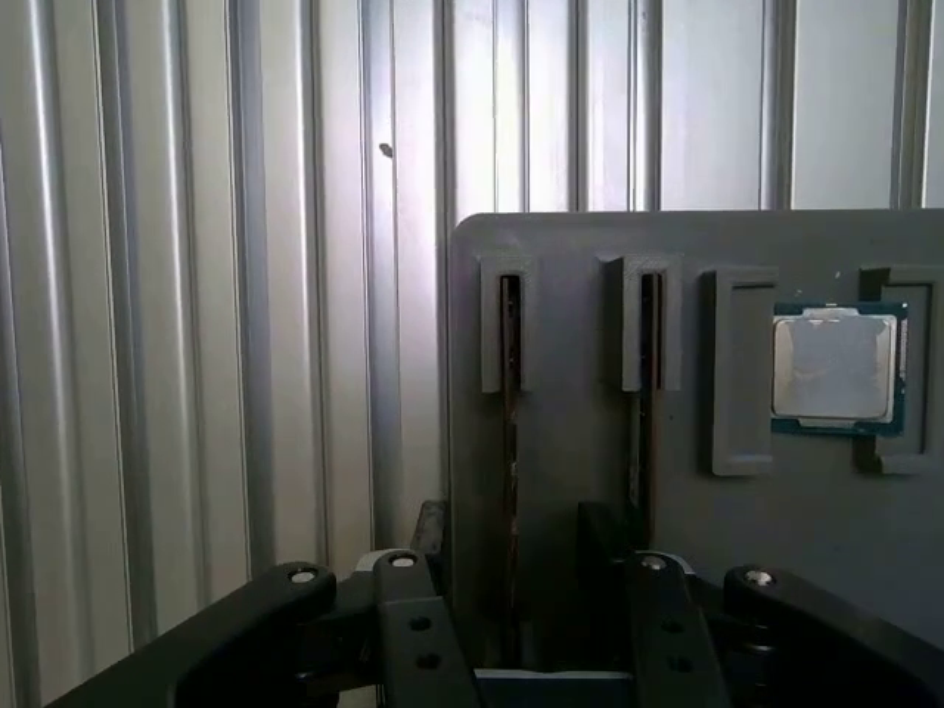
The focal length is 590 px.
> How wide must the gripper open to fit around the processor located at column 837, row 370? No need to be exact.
3 centimeters
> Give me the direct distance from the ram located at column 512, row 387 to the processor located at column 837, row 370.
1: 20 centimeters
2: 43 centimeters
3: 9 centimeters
3
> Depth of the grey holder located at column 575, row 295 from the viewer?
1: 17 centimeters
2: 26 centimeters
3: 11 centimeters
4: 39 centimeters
1
